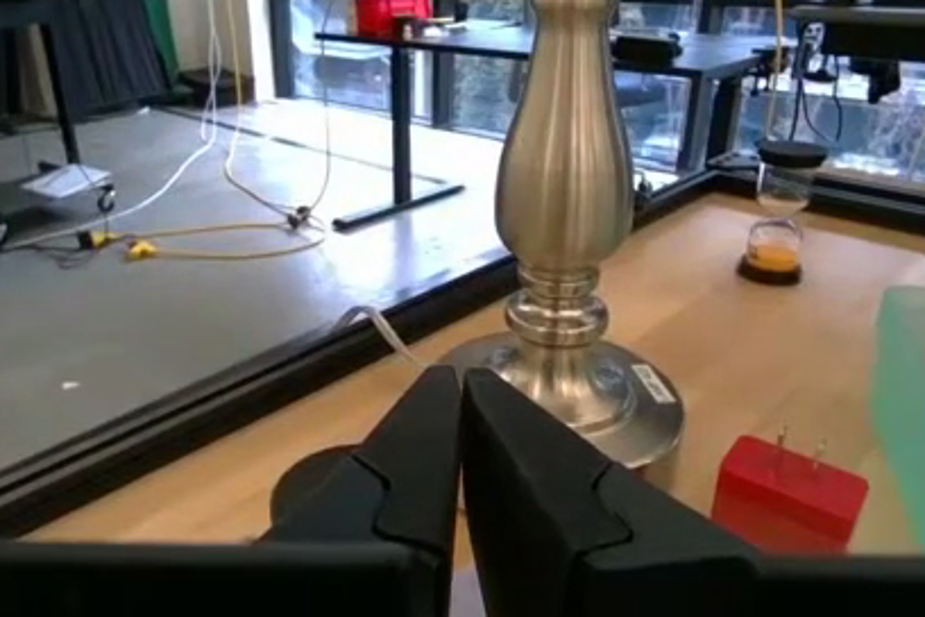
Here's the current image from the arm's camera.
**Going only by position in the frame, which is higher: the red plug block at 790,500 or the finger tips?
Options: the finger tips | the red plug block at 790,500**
the finger tips

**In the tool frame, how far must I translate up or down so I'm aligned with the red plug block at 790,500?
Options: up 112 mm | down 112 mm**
down 112 mm

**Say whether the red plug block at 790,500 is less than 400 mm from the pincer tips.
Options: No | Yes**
Yes

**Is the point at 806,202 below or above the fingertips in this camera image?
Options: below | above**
above

